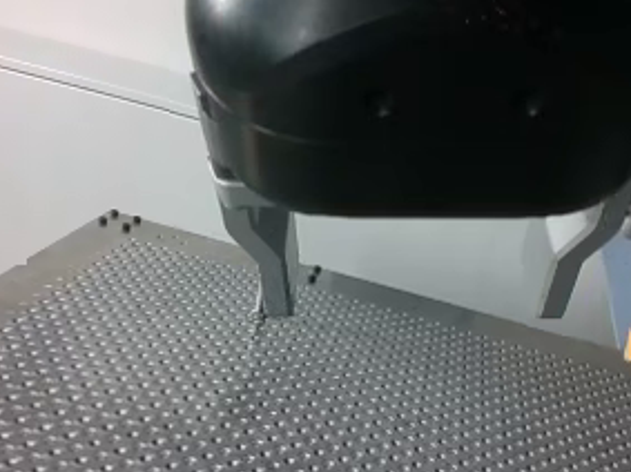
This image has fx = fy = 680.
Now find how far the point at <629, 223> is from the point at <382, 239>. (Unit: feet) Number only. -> 2.9
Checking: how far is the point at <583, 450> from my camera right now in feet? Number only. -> 2.0
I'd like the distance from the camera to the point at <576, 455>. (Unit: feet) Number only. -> 2.0
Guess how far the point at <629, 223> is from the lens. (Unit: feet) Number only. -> 1.4
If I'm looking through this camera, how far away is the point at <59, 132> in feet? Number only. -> 4.6
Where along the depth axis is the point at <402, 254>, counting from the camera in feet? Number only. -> 4.4
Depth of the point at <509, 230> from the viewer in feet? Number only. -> 4.1
